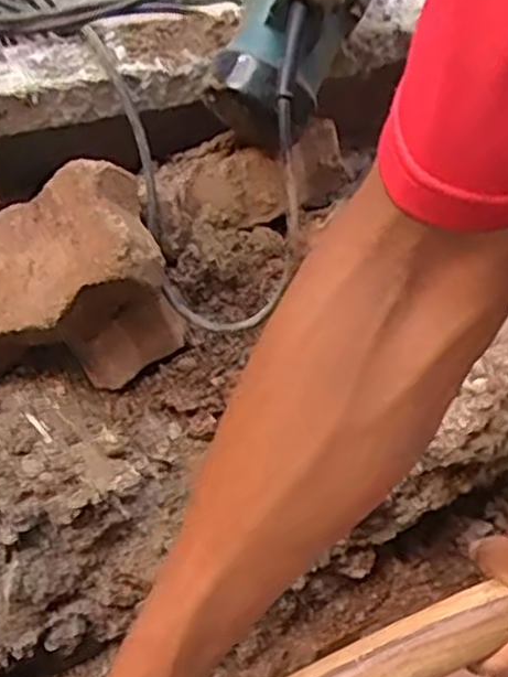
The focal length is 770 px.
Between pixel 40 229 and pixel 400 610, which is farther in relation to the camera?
pixel 400 610

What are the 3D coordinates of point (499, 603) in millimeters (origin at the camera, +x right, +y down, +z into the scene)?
(120, 130, 371)

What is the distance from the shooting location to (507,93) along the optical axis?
0.241 metres

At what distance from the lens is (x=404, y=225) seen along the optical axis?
0.919ft

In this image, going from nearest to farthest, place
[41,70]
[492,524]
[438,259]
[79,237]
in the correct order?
[438,259]
[79,237]
[41,70]
[492,524]

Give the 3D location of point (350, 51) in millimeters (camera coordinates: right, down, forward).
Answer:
(85, -253, 728)

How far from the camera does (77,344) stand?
0.644 m

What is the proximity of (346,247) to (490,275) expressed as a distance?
0.176 ft

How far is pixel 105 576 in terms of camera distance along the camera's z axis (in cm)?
64.8

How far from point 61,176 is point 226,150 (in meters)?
0.158

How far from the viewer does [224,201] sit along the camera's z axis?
696 millimetres

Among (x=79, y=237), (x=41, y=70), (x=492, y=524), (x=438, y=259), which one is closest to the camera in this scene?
(x=438, y=259)

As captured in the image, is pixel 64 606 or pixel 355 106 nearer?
pixel 64 606

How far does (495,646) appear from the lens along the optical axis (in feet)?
1.228

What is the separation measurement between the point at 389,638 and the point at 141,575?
0.326 metres

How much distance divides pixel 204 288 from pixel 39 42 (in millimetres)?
252

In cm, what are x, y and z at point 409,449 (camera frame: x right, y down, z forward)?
(6.3, 4.6, 31.6)

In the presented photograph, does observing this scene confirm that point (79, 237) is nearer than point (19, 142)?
Yes

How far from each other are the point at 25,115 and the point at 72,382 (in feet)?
0.759

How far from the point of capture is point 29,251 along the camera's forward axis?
0.631m

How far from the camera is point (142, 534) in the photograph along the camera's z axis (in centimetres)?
64.3

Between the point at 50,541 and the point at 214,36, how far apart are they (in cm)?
45.9

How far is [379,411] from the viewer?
0.303 m
